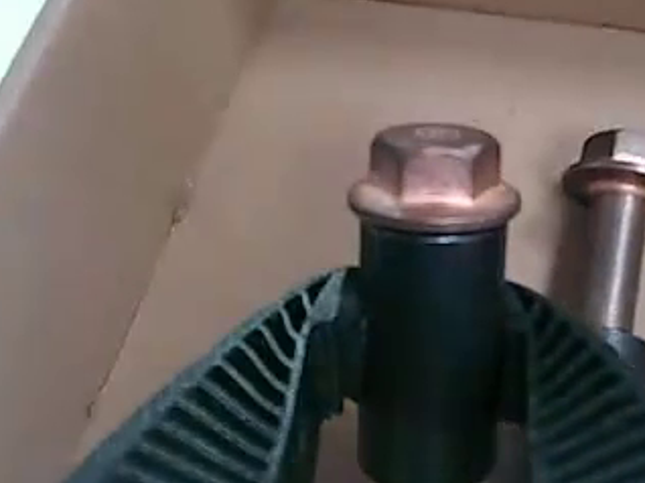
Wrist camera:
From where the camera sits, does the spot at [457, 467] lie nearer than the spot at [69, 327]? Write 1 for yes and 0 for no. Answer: 1
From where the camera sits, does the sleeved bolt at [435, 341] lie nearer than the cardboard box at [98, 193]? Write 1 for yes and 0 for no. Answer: 1
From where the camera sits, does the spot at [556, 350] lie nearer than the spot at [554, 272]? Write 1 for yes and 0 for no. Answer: 1
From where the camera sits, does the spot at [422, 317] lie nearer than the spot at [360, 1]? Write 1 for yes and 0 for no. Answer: 1
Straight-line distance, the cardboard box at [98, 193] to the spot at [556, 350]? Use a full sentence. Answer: Measured in 3D, the distance from the cardboard box at [98, 193] to the spot at [556, 350] is 9.3 cm.
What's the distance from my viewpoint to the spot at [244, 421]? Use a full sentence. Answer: The distance between the lens and the spot at [244, 421] is 10.7 cm.
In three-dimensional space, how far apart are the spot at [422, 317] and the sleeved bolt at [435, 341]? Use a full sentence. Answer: From the spot at [422, 317] to the sleeved bolt at [435, 341] it is 0.4 cm.
